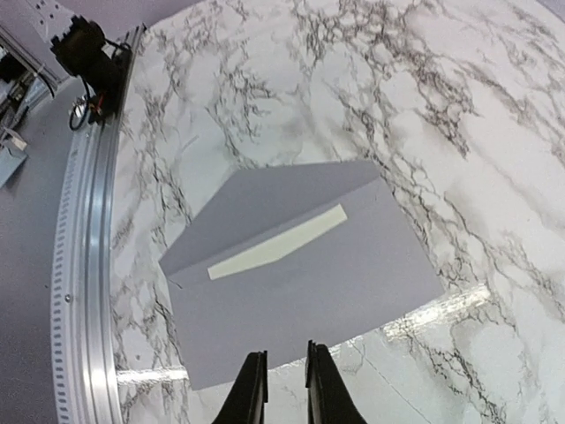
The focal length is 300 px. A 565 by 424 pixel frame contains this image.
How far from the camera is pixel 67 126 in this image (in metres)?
0.495

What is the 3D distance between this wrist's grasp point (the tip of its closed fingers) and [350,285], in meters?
0.142

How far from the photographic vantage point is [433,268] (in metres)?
0.208

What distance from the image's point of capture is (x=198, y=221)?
29.1 cm

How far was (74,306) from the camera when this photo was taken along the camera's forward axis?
30.5 centimetres

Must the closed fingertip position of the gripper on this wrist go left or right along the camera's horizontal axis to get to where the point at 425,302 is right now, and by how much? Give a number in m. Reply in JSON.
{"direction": "right", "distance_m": 0.111}

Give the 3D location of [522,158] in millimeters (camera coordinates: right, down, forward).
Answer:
(227, -48, 214)

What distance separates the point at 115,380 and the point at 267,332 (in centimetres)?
17.7

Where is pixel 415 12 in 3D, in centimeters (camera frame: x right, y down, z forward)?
(19.3, -27.2, 32.9)

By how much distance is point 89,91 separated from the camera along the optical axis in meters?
0.485

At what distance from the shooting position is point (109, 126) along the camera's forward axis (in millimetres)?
428

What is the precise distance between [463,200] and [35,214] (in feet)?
1.985

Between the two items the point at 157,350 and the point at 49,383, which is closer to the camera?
the point at 157,350

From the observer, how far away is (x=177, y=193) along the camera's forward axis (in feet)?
1.040

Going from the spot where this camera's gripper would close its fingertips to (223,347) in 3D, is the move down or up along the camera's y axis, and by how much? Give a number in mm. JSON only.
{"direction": "down", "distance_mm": 62}

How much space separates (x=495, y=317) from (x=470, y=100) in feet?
0.686

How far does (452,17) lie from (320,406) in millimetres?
456

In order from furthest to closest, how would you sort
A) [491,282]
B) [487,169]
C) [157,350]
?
[157,350]
[487,169]
[491,282]

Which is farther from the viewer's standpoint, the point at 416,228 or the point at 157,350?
the point at 157,350

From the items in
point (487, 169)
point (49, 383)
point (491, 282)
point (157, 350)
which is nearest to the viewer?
point (491, 282)

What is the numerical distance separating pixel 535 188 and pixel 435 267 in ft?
0.406

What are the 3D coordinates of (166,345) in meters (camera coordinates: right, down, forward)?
(-0.100, 0.124, 0.249)

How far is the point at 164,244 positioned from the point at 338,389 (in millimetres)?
262

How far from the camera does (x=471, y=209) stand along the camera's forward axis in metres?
0.215

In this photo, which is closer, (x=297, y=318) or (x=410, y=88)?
(x=297, y=318)

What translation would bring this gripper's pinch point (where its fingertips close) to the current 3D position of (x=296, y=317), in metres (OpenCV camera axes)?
(0.015, 0.031, 0.133)

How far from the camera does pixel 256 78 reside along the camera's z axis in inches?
14.01
